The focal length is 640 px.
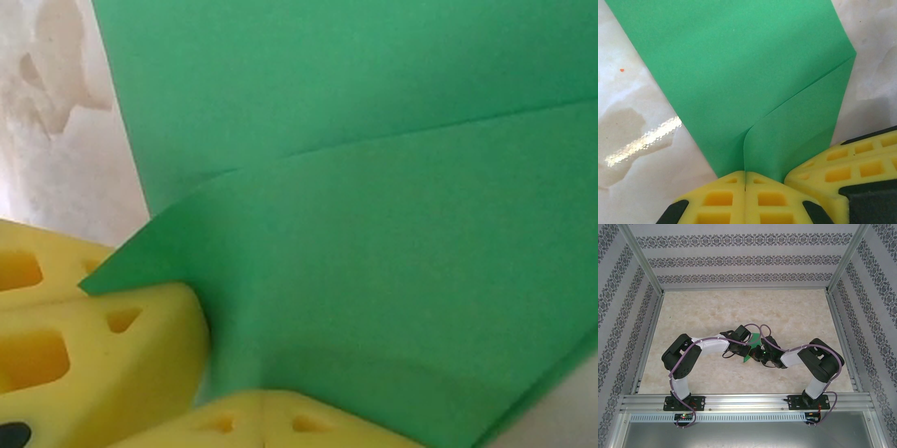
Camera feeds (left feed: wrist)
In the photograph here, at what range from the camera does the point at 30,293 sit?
0.09m

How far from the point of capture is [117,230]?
12.6cm

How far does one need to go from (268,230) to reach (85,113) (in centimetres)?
6.1

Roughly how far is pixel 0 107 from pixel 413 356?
5.37 inches

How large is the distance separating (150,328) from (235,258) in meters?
0.01

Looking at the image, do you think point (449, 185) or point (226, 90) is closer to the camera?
point (449, 185)

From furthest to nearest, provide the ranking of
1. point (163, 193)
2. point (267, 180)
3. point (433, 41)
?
point (163, 193) → point (267, 180) → point (433, 41)

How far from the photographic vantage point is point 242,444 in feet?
0.24

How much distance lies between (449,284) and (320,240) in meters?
0.02

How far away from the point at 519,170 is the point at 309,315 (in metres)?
0.04

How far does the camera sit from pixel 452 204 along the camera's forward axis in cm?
6.3

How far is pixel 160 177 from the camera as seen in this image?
10.6 cm

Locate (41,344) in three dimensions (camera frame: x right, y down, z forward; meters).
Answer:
(-0.032, 0.015, 0.080)

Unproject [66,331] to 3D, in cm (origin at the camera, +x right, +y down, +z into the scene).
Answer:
(-2.9, 1.4, 8.0)

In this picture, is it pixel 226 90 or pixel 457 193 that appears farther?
pixel 226 90

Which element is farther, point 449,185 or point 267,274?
point 267,274

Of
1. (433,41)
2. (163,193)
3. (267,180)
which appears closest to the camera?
(433,41)

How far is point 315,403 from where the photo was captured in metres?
0.09

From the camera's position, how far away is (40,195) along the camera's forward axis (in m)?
0.15

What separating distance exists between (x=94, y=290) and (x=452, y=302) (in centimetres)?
4.9

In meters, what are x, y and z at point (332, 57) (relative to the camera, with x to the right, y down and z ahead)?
(0.004, -0.018, 0.069)

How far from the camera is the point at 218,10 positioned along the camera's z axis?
8.2 cm

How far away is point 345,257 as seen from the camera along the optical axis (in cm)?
7.5
